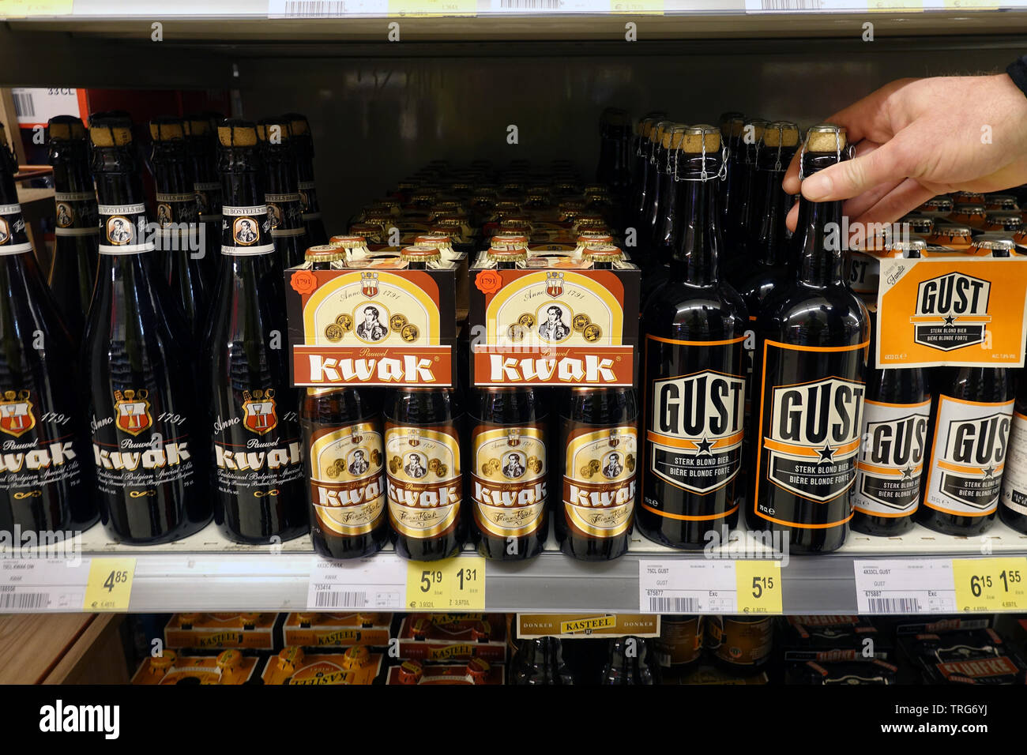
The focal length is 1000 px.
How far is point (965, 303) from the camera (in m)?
0.74
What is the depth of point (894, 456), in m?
0.76
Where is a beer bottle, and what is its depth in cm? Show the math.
Position in the image: (137, 369)
Edges: (110, 116), (159, 542)
Span in the image = √((159 - 110)² + (542 - 116)²) = 429 px
Physical span ≈ 32.5 cm
Depth = focal length × physical span / span in the image = 1000 × 32.5 / 429 = 75.8 cm
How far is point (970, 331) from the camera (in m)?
0.74
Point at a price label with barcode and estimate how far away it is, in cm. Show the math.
Position in the image: (904, 586)
Edges: (855, 584), (954, 587)
Span in the image = √((954 - 855)² + (587 - 584)²) = 99 px
Physical span ≈ 7.2 cm
Depth = focal length × physical span / span in the image = 1000 × 7.2 / 99 = 72.7 cm
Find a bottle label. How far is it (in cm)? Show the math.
Position in the image: (808, 429)
Edges: (794, 525), (818, 348)
Span in the image = √((818 - 794)² + (525 - 348)²) = 179 px
Physical span ≈ 13.0 cm
Depth = focal length × physical span / span in the image = 1000 × 13.0 / 179 = 72.6 cm
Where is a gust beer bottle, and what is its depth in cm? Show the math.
Position in the image: (808, 380)
Edges: (799, 550), (827, 125)
Span in the image = √((827 - 799)² + (550 - 125)²) = 426 px
Physical span ≈ 30.8 cm
Depth = focal length × physical span / span in the image = 1000 × 30.8 / 426 = 72.3 cm
